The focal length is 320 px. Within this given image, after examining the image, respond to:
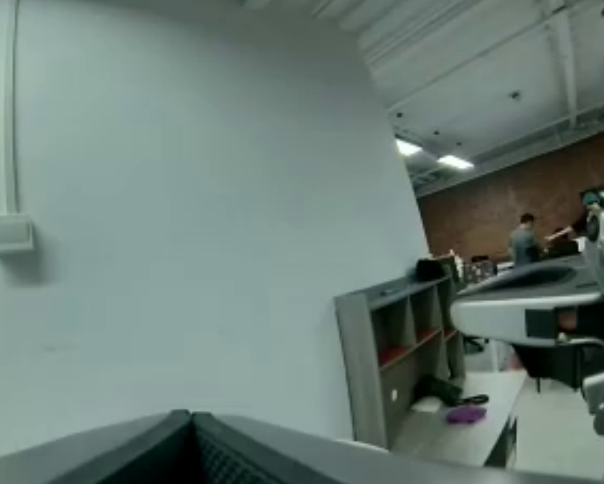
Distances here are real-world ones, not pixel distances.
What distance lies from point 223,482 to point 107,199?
77.4 cm

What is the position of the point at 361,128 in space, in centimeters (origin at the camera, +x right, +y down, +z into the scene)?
(32.8, -58.3, 171.9)

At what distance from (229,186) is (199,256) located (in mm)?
261

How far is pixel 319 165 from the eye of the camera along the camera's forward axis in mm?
1350

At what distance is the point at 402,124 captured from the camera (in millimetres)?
3810

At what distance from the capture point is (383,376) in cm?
132.4

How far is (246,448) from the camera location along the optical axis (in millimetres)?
81

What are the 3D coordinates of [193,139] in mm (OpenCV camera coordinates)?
(-316, -321, 923)

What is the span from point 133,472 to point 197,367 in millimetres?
781

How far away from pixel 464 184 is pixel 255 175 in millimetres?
5911

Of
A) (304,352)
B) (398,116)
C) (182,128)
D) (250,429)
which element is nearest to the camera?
(250,429)

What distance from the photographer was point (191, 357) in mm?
758

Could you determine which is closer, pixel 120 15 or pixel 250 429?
pixel 250 429

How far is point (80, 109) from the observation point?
67.6 cm

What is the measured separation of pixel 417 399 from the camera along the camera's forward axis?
1522 millimetres

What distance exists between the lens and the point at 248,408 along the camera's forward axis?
2.792 ft

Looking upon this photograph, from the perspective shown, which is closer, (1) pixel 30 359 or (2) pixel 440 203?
(1) pixel 30 359

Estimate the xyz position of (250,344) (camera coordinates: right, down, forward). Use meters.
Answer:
(-0.138, 0.298, 0.905)

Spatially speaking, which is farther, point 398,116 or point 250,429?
point 398,116

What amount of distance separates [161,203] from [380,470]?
836 millimetres

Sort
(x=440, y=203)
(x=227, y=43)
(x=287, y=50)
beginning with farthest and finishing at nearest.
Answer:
(x=440, y=203), (x=287, y=50), (x=227, y=43)

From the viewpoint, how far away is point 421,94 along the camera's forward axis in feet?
9.87

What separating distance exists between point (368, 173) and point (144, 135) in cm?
111.7
